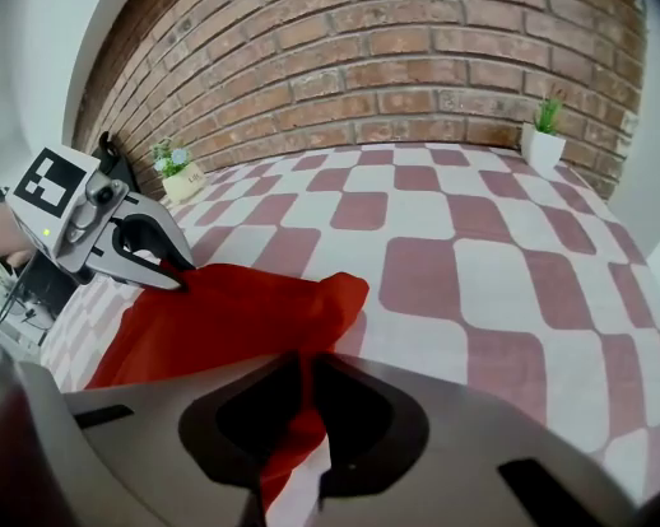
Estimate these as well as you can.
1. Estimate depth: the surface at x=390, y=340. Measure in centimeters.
Close to 13 cm.
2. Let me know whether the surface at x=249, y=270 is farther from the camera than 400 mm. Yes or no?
no
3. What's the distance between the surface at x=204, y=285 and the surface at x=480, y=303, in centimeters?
Just about 25 cm.
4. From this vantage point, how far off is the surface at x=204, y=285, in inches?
The surface at x=204, y=285 sits about 7 in away.
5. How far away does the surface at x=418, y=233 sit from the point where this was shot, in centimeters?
It's 19 cm away.
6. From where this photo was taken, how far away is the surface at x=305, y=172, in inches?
The depth is 14 in.
